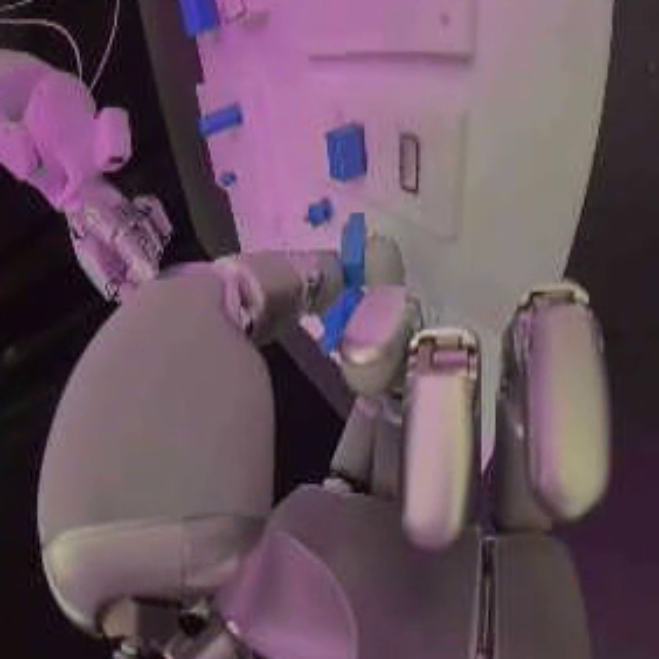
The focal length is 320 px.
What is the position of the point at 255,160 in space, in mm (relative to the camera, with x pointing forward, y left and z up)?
(266, 67, 124)

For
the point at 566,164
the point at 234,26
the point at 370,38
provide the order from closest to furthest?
the point at 566,164 < the point at 370,38 < the point at 234,26

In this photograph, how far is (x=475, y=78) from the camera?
0.101 metres

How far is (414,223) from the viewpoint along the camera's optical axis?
161mm

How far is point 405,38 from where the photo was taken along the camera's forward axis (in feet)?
0.356

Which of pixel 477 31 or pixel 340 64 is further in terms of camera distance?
pixel 340 64

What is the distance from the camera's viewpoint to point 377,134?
14.7 cm

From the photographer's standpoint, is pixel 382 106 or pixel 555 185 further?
pixel 382 106

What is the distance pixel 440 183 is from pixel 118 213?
302 mm

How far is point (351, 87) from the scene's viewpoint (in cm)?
14.9

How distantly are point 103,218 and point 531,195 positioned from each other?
13.38 inches

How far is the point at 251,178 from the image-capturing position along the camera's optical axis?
290 millimetres

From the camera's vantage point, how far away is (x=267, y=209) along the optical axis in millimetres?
296

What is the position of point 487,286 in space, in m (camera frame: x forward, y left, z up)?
(0.141, -0.076, 0.016)

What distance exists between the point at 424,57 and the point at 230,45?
0.667 feet

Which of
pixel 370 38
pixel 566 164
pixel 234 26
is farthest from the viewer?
pixel 234 26

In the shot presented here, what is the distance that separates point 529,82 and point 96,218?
346mm

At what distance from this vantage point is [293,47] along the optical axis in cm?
16.9

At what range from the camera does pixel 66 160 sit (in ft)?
0.734

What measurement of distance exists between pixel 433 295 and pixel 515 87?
0.327 feet

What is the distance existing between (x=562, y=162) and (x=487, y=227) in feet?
0.138

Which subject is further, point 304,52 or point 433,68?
point 304,52

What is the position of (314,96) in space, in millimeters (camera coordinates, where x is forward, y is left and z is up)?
(174, 9, 115)
